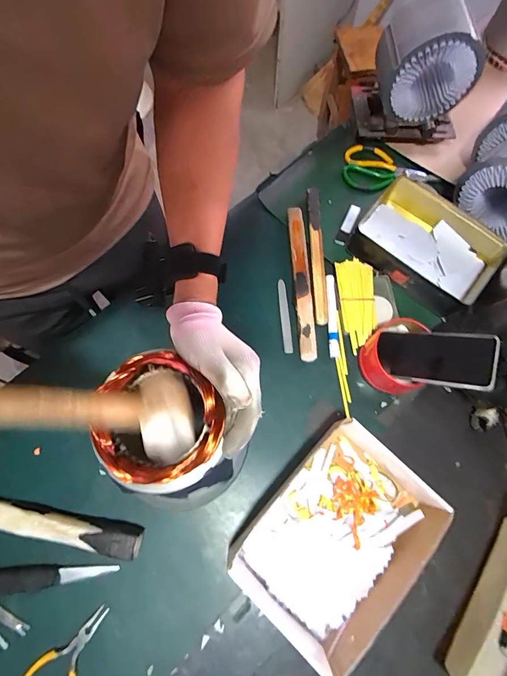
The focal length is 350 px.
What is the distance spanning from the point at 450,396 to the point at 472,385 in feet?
0.369

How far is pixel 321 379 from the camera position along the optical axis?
0.561 m

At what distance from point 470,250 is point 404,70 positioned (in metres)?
0.321

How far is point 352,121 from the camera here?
71.2 cm

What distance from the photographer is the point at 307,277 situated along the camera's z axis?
59.6 cm

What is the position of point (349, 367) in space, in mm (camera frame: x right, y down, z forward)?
(156, 48, 570)

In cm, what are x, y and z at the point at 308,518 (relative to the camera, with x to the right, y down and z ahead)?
(7.7, 24.9, 48.5)

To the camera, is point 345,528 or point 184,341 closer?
point 184,341

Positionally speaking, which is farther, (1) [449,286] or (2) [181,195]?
(1) [449,286]

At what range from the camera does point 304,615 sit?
454mm

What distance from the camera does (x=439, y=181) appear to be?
67.1 cm

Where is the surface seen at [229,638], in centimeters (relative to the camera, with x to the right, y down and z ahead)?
(-3.1, 39.1, 45.6)

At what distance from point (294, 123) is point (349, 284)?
156.6cm

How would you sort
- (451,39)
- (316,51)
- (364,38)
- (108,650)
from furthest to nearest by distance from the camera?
1. (316,51)
2. (364,38)
3. (451,39)
4. (108,650)

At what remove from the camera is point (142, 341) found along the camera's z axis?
567mm

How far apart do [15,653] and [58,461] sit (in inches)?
8.91

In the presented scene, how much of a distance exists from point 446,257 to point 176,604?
2.219 ft

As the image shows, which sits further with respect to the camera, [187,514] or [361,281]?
[361,281]

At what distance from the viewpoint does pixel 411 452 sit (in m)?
0.549

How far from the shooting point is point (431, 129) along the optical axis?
2.252 feet

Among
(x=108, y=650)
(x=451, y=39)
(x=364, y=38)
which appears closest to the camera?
(x=108, y=650)

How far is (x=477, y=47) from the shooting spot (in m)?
0.561

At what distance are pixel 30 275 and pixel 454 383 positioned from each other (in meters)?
0.588
